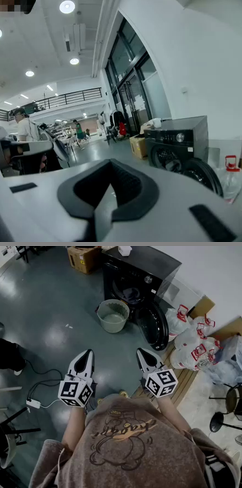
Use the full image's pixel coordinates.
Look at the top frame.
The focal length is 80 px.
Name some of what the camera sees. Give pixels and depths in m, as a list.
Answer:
- machine [178, 142]: 0.625 m

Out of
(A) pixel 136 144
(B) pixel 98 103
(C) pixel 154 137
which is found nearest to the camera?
(C) pixel 154 137

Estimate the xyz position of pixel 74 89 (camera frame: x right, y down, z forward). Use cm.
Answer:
(-314.2, -217.5, 488.7)

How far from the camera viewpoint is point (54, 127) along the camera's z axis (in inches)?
165.49

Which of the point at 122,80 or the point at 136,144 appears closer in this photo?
the point at 136,144

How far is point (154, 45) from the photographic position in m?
1.287

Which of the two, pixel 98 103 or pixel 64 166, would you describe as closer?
pixel 64 166

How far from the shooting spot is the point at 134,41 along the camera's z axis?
6.984ft

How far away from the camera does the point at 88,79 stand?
5.328 m

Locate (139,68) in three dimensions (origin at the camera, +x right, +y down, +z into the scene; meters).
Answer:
(0.656, -1.687, 2.433)

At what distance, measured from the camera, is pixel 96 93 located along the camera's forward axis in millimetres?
5399

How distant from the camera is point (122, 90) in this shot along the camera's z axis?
12.256ft

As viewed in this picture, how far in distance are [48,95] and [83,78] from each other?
2.728 m

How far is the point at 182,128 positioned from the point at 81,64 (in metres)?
5.949

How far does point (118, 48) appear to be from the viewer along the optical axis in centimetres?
301.2

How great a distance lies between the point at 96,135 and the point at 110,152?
2.888 m

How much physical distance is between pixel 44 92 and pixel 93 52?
13.814ft

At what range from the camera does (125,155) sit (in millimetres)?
2255
